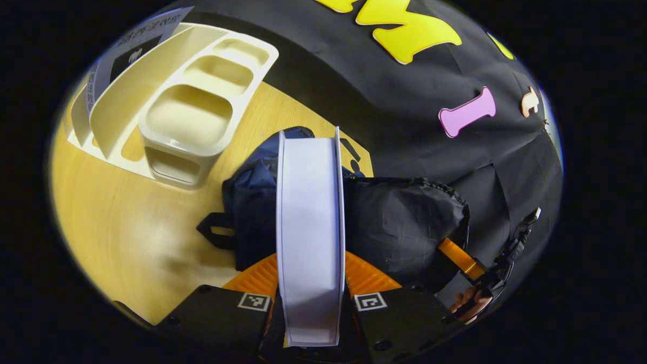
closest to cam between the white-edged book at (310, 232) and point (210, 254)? The white-edged book at (310, 232).
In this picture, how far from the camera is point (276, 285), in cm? Approx. 8.7 cm.
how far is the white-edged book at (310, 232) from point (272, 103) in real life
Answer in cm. Approx. 41.7 cm.
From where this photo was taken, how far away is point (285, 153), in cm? Approx. 11.5 cm.
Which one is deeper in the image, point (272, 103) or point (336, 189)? Point (272, 103).
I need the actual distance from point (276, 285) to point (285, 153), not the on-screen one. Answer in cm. Approx. 10.1 cm.
